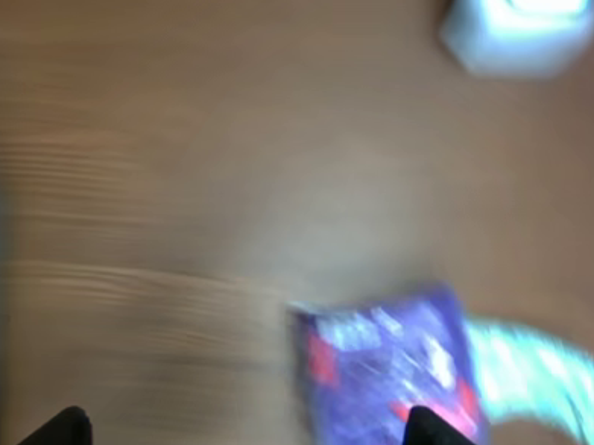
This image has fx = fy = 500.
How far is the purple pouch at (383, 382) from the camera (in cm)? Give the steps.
Actual size: about 12.1 cm
Opposite edges: (311, 397), (472, 364)
Apparent size = sqrt((472 - 311)^2 + (397 - 364)^2) = 164 px
Distance from the camera = focal length * actual size / apparent size = 500 * 12.1 / 164 = 36.9 cm
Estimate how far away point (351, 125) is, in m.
0.437
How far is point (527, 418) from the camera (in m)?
0.422
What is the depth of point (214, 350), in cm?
42.3
